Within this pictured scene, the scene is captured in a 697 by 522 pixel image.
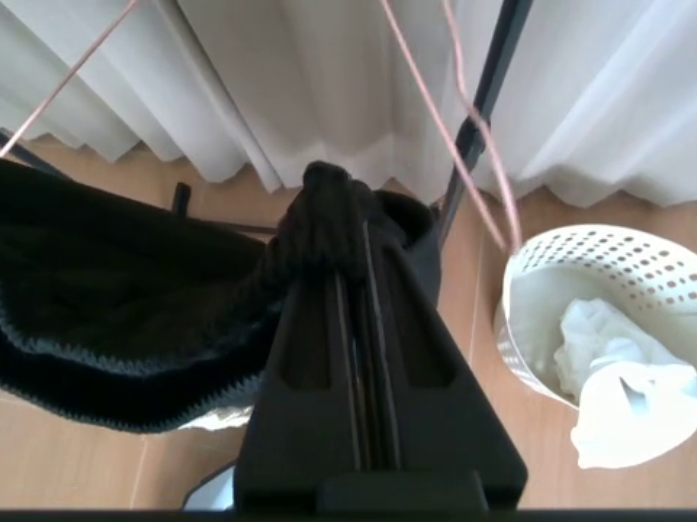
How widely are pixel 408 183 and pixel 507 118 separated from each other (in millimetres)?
381

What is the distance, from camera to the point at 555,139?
38.68 inches

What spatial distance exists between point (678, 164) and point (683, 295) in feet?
0.939

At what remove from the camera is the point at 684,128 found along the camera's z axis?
90.1cm

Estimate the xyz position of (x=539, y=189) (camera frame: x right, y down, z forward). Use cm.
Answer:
(53.2, -20.3, 137.8)

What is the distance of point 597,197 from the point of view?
1.228m

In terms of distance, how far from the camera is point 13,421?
4.381 ft

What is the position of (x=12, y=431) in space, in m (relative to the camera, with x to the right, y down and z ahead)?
(-0.995, 0.506, 1.328)

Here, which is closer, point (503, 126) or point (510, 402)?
point (503, 126)

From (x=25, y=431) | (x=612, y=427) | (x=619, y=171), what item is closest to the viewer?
(x=612, y=427)

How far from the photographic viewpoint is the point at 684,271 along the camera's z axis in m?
1.026

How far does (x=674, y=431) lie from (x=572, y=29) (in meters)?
0.717

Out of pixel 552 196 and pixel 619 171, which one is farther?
pixel 552 196

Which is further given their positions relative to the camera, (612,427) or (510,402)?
(510,402)

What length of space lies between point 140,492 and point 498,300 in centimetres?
109.6

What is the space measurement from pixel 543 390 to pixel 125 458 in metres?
1.102

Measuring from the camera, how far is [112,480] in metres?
1.271

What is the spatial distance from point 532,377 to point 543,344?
204 millimetres

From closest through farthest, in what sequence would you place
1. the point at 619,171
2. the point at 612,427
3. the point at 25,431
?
the point at 612,427
the point at 619,171
the point at 25,431

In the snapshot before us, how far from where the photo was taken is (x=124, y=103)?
3.554 feet

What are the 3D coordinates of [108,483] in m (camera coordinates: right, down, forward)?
(-0.668, 0.620, 1.270)

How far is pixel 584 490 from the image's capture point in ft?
3.925

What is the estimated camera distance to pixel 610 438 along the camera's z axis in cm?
91.7
